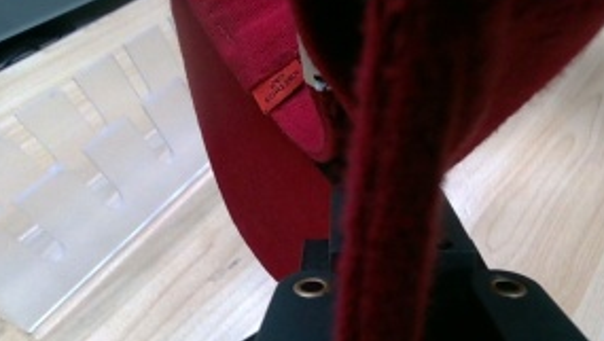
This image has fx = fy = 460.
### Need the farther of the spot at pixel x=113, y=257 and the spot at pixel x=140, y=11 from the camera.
The spot at pixel x=140, y=11

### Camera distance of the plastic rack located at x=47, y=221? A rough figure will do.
23 centimetres

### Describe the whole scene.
A dark red fabric item, which looks like a cap, hangs very close to the camera and fills much of the middle of the view. Behind it is a light wooden surface with a clear plastic rack or tray on the left, and a dark object shows in the top left corner. Black gripper parts with two round metal-rimmed holes are visible at the bottom.

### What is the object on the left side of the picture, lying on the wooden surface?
A clear plastic rack or tray

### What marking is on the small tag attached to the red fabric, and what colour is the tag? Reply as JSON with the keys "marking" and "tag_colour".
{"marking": "small dark lettering", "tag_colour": "orange-red"}

